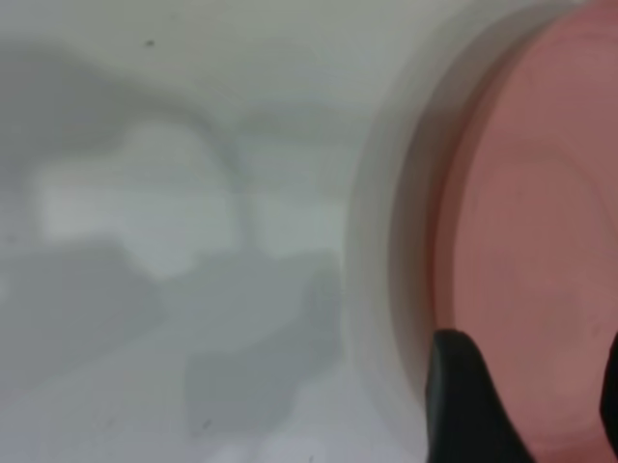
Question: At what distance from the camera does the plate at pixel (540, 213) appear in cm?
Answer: 23

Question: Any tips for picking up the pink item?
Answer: Grip it gently by its edge

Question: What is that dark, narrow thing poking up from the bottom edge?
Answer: A gripper finger

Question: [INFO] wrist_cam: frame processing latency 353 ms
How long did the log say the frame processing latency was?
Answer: The log gave a frame processing latency of 353 ms.

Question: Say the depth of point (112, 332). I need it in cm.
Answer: 15

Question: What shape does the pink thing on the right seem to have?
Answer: Round, with a curved edge

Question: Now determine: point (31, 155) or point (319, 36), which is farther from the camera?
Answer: point (319, 36)

